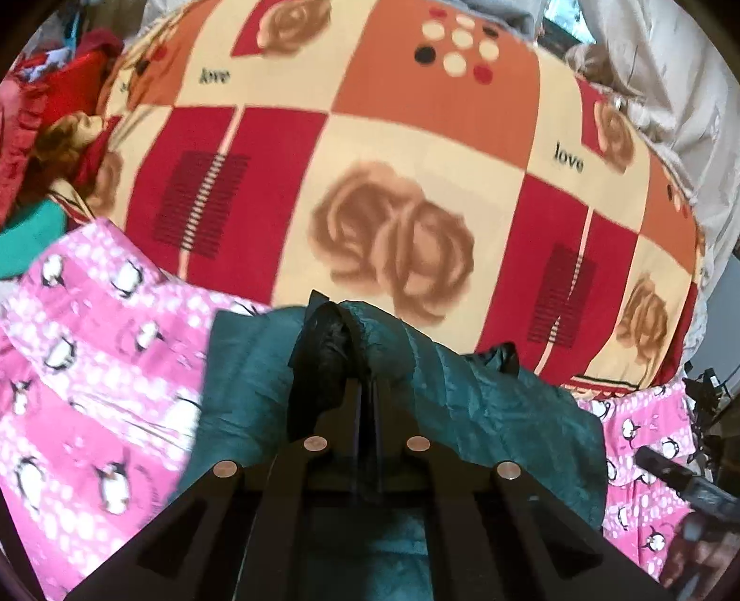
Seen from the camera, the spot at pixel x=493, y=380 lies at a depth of 27.3 cm.
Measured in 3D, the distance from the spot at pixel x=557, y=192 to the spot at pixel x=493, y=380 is 27.0 cm.
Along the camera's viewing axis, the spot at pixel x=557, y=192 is 32.0 cm out.
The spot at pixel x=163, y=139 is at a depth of 30.3 cm.
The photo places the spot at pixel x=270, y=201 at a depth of 32.5 cm.
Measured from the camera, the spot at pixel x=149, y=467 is 15.1 cm away.
